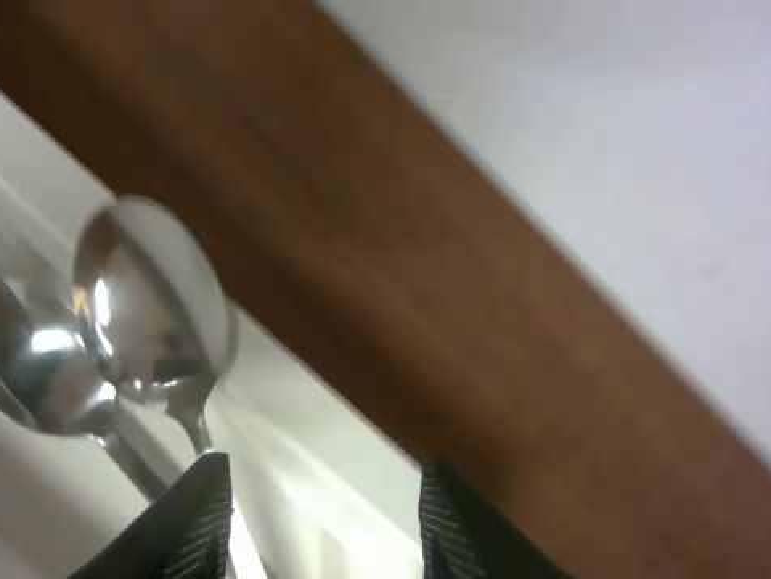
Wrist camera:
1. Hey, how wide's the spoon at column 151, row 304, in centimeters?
roughly 4.2 cm
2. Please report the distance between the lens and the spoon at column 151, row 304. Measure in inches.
roughly 6.2 in
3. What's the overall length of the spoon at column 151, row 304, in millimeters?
roughly 67 mm
